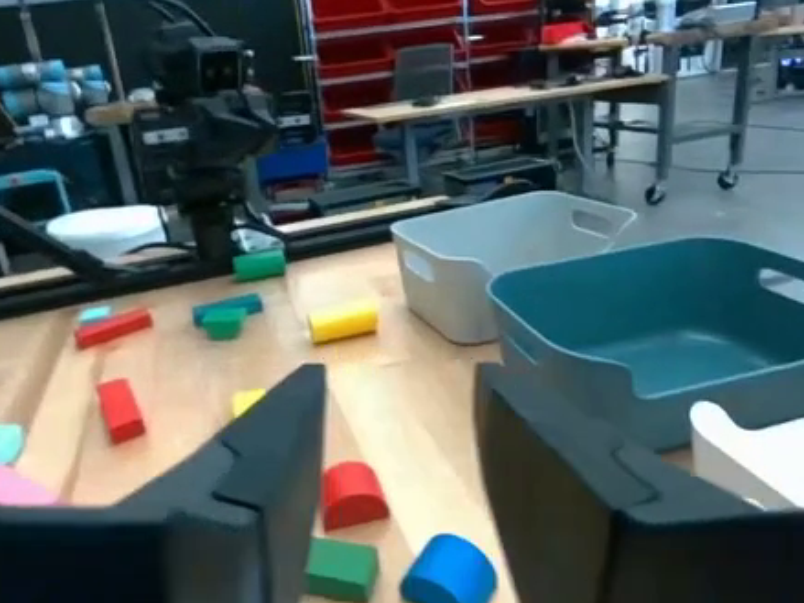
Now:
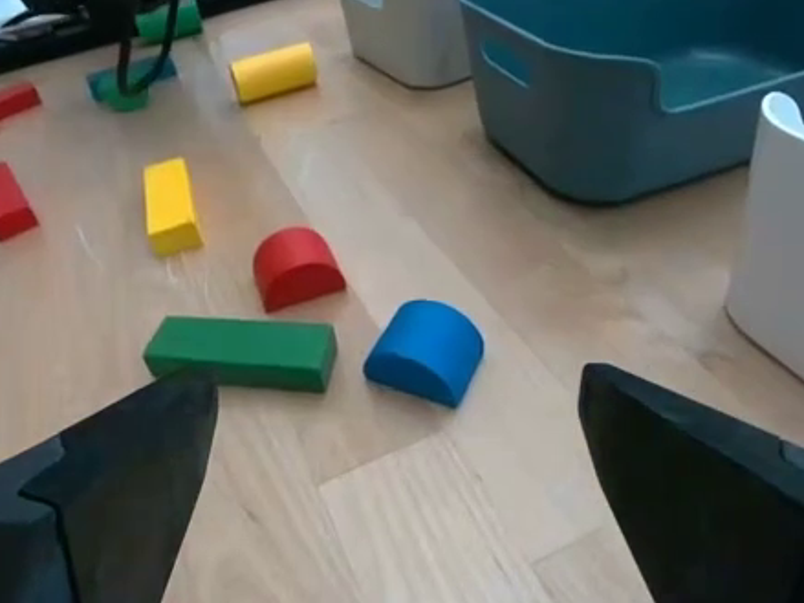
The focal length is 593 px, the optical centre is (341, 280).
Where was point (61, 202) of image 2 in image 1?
[164, 414]
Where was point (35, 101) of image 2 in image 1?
[149, 323]
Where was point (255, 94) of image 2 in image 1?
[326, 337]
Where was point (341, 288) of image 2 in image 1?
[385, 516]
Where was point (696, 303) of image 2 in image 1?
hidden
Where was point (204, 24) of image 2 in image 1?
[287, 268]
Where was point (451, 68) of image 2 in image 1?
[484, 331]
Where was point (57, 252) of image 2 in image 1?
[160, 459]
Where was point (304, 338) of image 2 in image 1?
[354, 557]
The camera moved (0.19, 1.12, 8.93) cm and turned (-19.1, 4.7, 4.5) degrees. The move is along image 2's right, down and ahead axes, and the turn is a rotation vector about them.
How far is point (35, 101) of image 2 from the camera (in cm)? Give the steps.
In image 1: (149, 323)
Lens distortion: small
Corrected for the turn = (149, 323) rotated by (19.1, -4.7, -4.5) degrees = (83, 138)
Shift in x = 83 - 35 = 48 px
Pixels from centre = 83 - 341 = -258 px
Depth = (focal length * move right - pixels from centre * move ahead) / shift = (593 * 0.19 - (-258) * 8.93) / 48 = (112.67 - (-2303.94)) / 48 = 2416.61 / 48 = 50.3 cm
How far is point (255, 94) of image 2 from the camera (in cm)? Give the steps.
In image 1: (326, 337)
Lens distortion: small
Corrected for the turn = (326, 337) rotated by (19.1, -4.7, -4.5) degrees = (272, 139)
Shift in y = 139 - 94 = 45 px
Pixels from centre = 139 - 280 = -141 px
Depth = (focal length * move down - pixels from centre * move ahead) / shift = (593 * 1.12 - (-141) * 8.93) / 45 = (664.16 - (-1259.13)) / 45 = 1923.29 / 45 = 42.7 cm
